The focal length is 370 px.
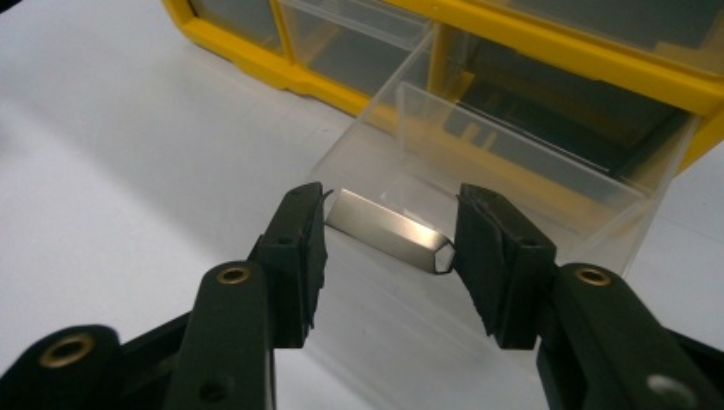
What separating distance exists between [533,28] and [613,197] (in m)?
0.079

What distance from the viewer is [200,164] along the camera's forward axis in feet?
0.941

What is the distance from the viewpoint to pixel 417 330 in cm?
21.9

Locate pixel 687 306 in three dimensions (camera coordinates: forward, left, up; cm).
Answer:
(21.5, -19.0, -5.9)

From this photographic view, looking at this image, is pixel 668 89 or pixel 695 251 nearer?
pixel 668 89

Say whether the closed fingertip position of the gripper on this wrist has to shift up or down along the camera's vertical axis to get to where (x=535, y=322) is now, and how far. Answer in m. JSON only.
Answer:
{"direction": "down", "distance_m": 0.018}

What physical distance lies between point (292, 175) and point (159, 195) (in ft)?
0.330

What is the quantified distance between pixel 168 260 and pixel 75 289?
6.2 cm

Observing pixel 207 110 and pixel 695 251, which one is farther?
pixel 207 110

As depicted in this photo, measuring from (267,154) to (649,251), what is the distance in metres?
0.269

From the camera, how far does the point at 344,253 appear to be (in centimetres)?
24.5

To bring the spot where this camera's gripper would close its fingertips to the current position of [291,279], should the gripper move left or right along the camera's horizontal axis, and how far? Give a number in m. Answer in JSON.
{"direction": "left", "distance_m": 0.023}

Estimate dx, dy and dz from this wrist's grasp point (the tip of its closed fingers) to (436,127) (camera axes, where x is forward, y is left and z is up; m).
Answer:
(0.076, -0.029, 0.046)

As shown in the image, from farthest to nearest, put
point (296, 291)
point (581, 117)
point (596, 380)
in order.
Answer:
point (581, 117) > point (296, 291) > point (596, 380)

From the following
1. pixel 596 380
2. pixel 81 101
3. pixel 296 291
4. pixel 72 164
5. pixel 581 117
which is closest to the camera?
pixel 596 380

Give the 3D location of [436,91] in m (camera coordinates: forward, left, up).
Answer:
(0.230, -0.047, 0.070)

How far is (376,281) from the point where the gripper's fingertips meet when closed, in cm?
12.9

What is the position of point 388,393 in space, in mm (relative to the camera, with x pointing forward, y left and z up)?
(204, -15, -104)

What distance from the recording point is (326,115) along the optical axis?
30.3 cm

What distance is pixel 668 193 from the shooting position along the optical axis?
0.249m

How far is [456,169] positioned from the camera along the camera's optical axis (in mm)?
206

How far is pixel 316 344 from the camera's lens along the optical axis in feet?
0.718

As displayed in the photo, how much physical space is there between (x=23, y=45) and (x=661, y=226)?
22.80 inches

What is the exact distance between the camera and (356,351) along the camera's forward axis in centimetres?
21.6

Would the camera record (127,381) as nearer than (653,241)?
Yes

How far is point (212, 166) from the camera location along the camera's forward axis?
0.937ft

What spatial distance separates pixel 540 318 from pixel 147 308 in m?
0.239
